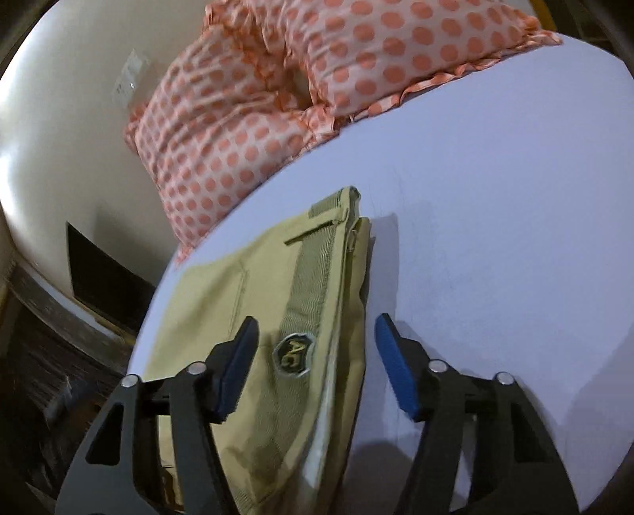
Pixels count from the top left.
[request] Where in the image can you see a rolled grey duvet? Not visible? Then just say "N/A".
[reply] N/A
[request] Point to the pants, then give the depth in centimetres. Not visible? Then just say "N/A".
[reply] (269, 290), 16 cm
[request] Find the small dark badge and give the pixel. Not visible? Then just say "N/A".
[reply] (294, 353)
